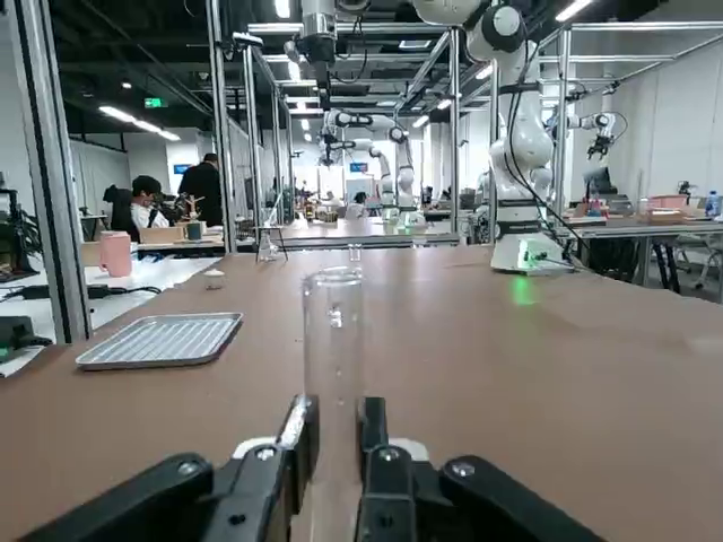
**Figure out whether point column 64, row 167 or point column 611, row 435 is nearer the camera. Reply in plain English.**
Point column 611, row 435 is closer to the camera.

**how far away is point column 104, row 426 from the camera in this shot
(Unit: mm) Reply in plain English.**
I'd estimate 451 millimetres.

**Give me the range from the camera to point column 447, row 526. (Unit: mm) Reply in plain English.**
Roughly 98 millimetres from the viewpoint.

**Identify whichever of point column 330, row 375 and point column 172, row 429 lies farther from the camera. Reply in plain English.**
Point column 172, row 429.

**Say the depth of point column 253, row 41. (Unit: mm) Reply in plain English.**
Roughly 1710 millimetres.

